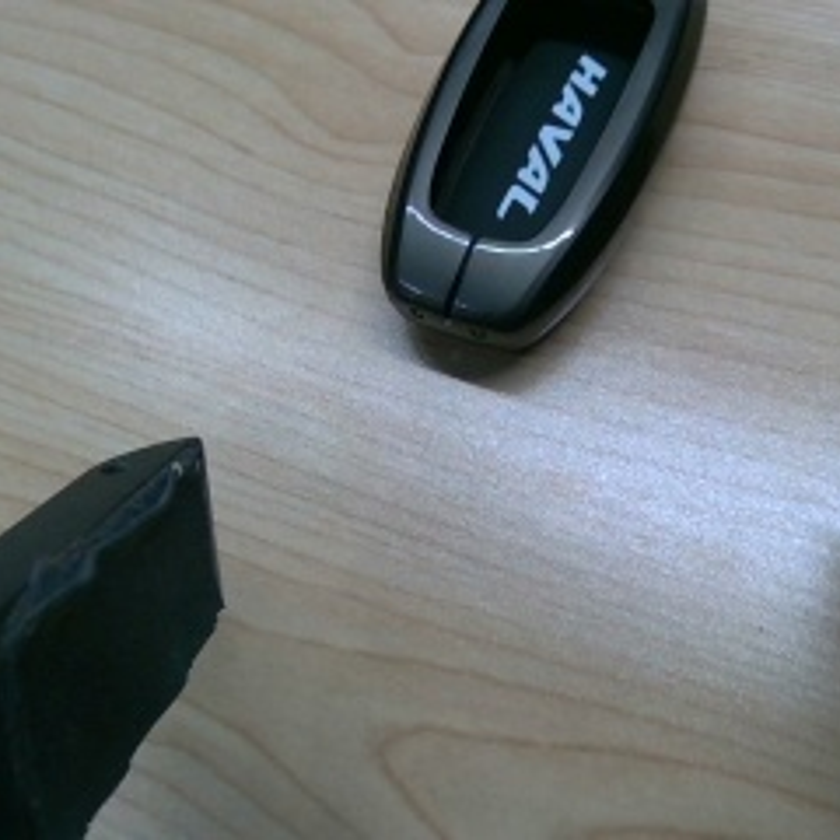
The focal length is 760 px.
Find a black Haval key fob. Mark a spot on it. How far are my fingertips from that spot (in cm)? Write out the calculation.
Where the fingertips would meet: pixel (570, 463), depth ≈ 11.2 cm
Black Haval key fob: pixel (551, 113), depth ≈ 13.3 cm
Ahead = object depth − fingertip depth = 13.3 − 11.2 = 2.1 cm
Right of the fingertips ≈ -0.2 cm
Down from the fingertips ≈ -6.0 cm
Straight-line distance = √(ahead² + right² + down²) = √(2.1² + (-0.2)² + (-6.0)²) = 6.4 cm
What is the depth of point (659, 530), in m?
0.116
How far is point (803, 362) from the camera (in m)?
0.124
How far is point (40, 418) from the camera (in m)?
0.131
